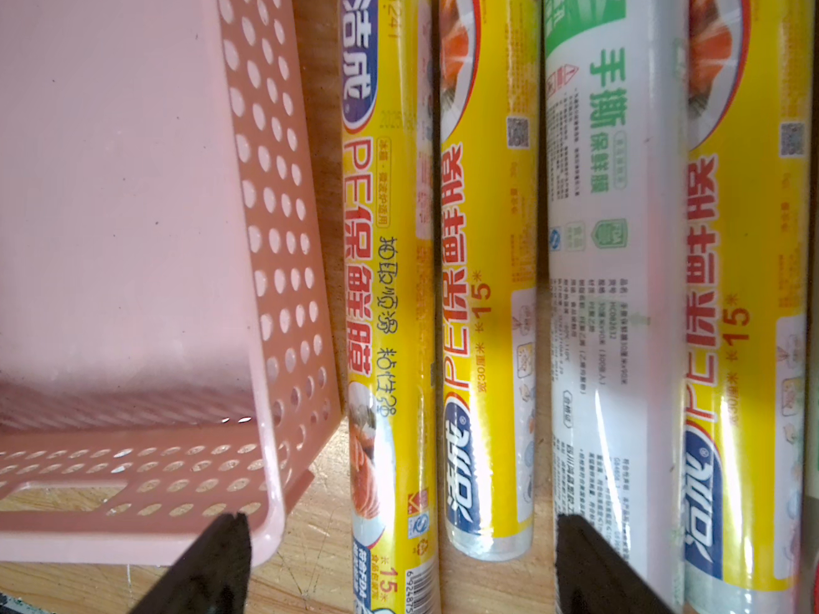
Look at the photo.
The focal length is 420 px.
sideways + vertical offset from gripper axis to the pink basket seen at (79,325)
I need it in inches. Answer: Left 7.7 inches; down 1.3 inches.
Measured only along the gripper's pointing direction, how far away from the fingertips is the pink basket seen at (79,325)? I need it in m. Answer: 0.151 metres.
